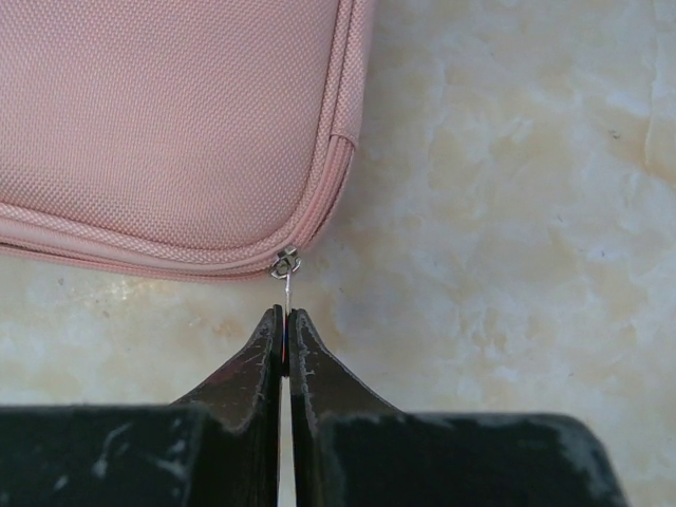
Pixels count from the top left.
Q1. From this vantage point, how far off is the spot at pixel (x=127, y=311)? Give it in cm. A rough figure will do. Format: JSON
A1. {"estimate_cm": 22}

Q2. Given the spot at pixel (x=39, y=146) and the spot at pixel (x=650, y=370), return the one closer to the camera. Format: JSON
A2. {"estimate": "spot at pixel (x=39, y=146)"}

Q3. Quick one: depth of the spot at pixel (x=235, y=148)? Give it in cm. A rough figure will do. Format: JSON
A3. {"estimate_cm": 12}

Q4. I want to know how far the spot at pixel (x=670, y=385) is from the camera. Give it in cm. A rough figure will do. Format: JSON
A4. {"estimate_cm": 25}

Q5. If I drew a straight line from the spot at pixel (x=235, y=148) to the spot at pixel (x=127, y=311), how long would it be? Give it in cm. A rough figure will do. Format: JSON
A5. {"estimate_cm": 14}

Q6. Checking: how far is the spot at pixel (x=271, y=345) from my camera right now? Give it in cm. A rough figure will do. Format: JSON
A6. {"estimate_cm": 11}

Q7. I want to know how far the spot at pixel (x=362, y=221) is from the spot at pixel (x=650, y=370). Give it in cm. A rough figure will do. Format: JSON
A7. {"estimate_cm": 17}

